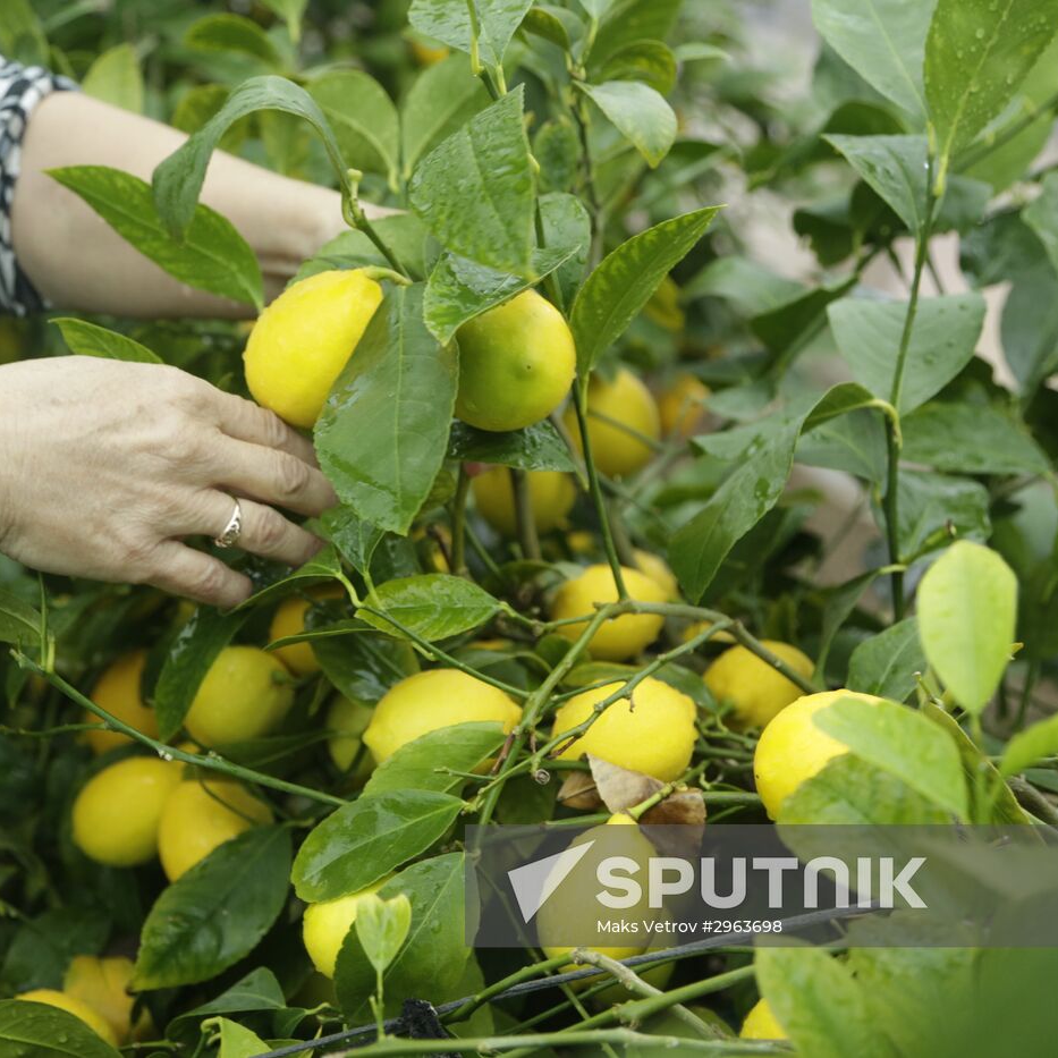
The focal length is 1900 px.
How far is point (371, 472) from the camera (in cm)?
60.8
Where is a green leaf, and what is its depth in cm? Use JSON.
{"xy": [388, 413], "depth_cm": 61.2}
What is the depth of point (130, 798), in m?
0.765
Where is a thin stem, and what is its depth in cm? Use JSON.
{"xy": [177, 752], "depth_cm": 66.8}
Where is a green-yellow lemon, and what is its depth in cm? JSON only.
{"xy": [309, 341], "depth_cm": 65.5}
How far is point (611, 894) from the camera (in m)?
0.630
